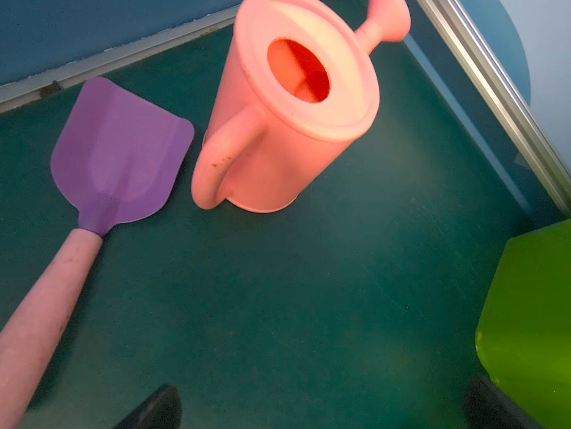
**Find the distance between the spot at pixel x=309, y=135 and the camera. Use centimetres. Reply in plain English.**
15.6cm, roughly.

**What's the distance from my viewpoint to the spot at pixel x=337, y=188? Use centimetres. Reply in plain English.**
29.6cm.

**Guess how far the spot at pixel x=217, y=102 is from the lens. Use centimetres. Reply in plain English.**
The spot at pixel x=217, y=102 sits about 19.8cm away.

